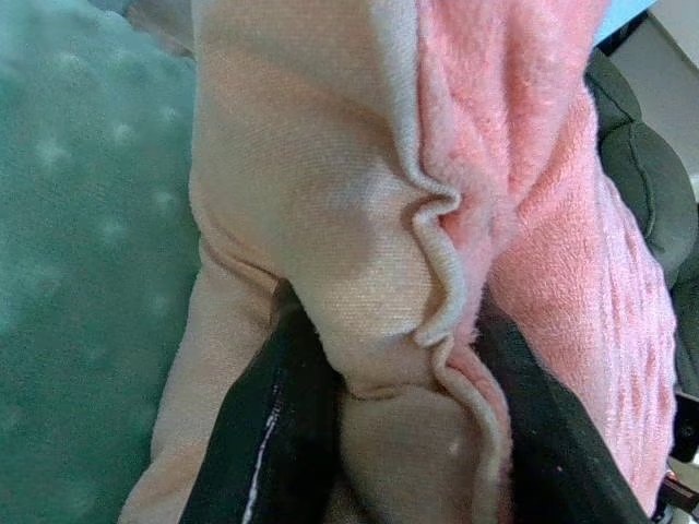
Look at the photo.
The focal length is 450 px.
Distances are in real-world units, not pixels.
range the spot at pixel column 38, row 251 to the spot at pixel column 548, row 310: 10.6 cm
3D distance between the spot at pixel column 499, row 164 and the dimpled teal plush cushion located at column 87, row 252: 9.1 cm
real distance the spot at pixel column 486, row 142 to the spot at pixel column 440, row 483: 4.8 cm
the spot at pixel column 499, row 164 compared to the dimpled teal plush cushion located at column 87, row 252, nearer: The spot at pixel column 499, row 164
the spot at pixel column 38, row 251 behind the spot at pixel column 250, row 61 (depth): 3.1 cm
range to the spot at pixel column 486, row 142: 6.4 cm
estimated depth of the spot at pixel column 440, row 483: 6.1 cm
